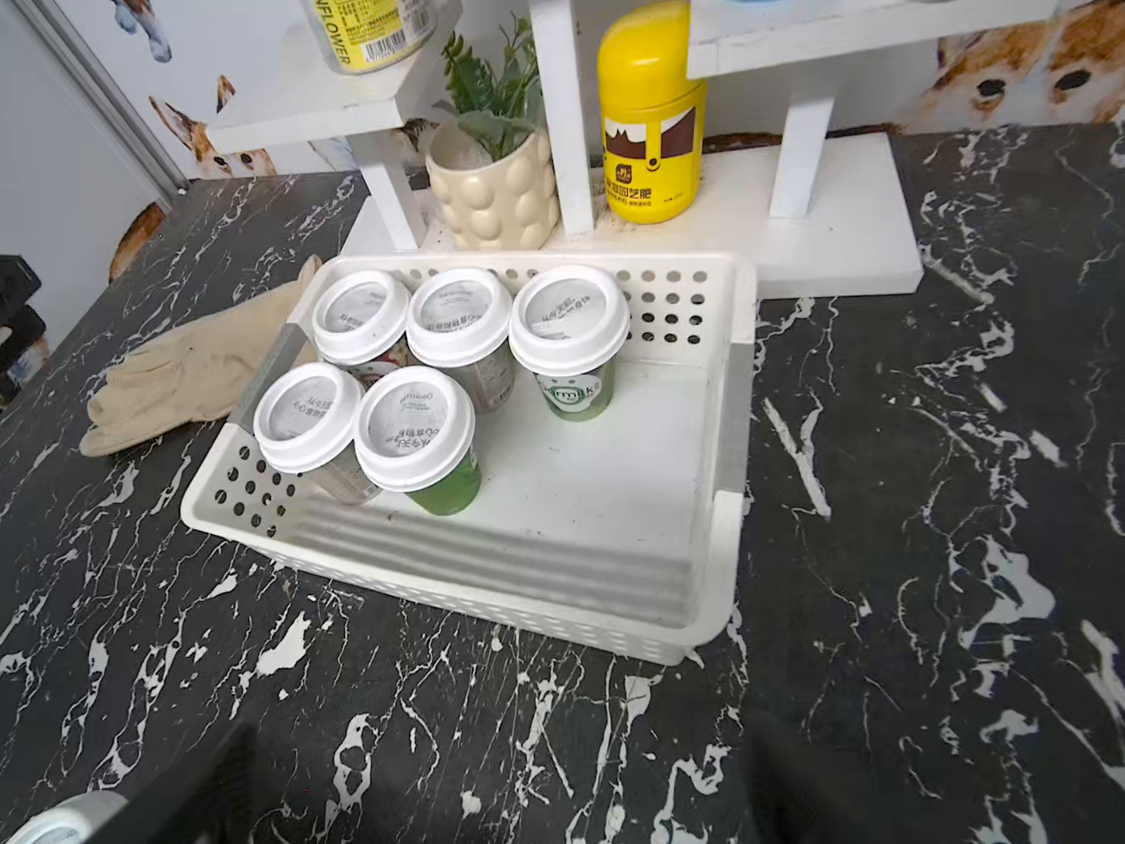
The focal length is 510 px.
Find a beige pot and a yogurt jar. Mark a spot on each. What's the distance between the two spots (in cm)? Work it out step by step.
Beige pot: at (502, 205), depth ~ 38.8 cm
Yogurt jar: at (567, 317), depth ~ 30.8 cm
Offset across the image ~ 10.6 cm
Depth offset = 38.8 - 30.8 = 8.0 cm
Total distance = sqrt(offset across the image**2 + depth offset**2) = sqrt(10.6**2 + 8.0**2) = 13.3 cm
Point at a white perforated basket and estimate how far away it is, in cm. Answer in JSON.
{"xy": [588, 549], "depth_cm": 30.8}
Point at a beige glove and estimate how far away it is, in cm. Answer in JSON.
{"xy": [181, 377], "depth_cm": 48.4}
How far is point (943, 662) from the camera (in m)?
0.241
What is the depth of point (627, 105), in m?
0.343
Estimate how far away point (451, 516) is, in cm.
34.2
